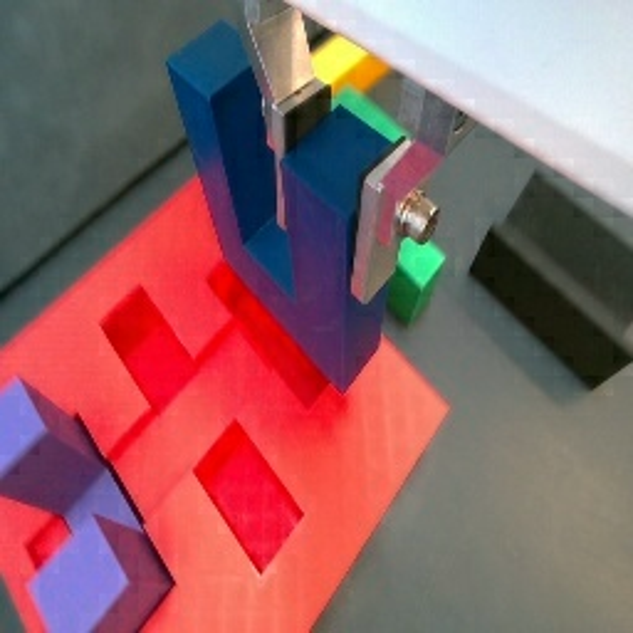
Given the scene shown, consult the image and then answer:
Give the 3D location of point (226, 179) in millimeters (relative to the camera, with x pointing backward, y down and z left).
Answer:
(-180, -49, 39)

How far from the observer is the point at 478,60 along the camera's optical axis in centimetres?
6.8

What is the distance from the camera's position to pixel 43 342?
256 millimetres

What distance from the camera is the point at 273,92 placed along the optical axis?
0.128 metres

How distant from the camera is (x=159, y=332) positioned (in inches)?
11.74

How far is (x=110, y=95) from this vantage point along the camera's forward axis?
0.351 meters

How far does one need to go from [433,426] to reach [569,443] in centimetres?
13.2

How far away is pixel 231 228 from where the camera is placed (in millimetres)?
208

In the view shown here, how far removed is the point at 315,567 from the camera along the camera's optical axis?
0.693 feet

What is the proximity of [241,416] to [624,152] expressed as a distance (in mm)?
214

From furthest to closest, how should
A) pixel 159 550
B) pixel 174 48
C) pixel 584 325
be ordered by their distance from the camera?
1. pixel 174 48
2. pixel 584 325
3. pixel 159 550

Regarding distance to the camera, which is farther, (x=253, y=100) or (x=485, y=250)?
(x=485, y=250)

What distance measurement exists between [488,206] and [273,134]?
0.996ft

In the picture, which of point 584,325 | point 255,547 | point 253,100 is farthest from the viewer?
point 584,325

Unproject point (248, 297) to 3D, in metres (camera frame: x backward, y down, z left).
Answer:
(-0.285, -0.012, 0.044)

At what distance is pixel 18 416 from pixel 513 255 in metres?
0.327

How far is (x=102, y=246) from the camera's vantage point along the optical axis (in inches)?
13.83

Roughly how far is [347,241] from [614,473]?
28.3cm

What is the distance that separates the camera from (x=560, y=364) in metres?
0.314

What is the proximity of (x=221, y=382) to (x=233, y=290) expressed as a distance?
54 mm

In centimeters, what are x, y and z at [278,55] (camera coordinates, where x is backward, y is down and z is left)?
(-12.6, -6.5, 1.0)

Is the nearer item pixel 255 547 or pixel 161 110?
pixel 255 547
